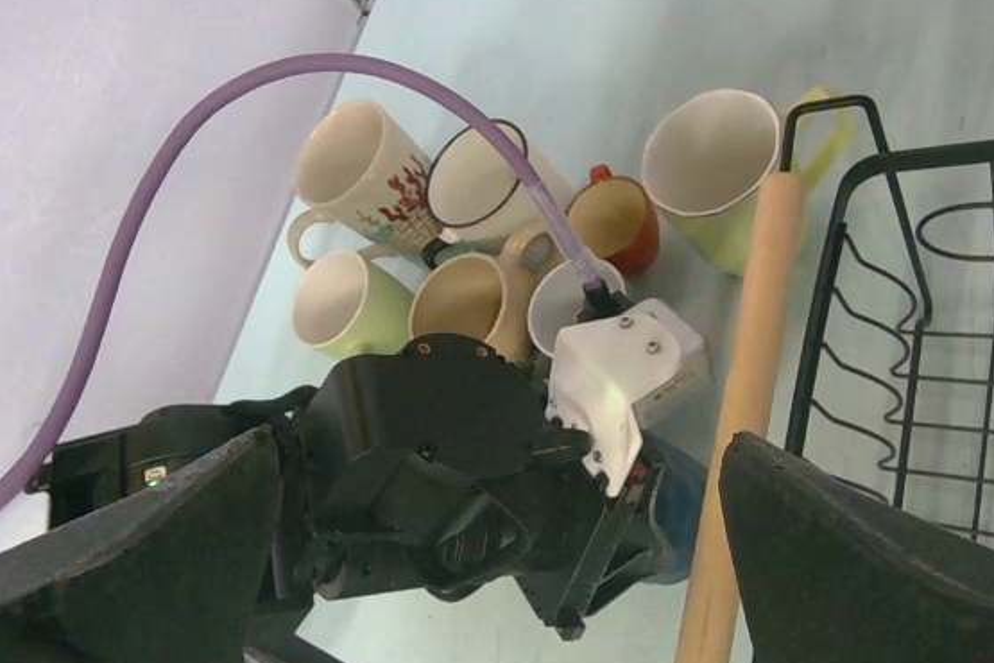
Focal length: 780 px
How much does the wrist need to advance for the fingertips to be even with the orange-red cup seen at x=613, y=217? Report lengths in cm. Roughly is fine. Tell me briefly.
The orange-red cup seen at x=613, y=217 is 34 centimeters ahead.

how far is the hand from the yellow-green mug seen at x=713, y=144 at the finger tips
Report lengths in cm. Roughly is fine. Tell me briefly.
About 38 centimeters straight-line.

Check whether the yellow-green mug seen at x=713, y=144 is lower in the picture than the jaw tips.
No.

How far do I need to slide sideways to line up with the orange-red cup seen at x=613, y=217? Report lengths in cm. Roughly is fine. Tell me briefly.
Approximately 8 centimeters right.

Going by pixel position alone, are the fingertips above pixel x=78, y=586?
Yes.

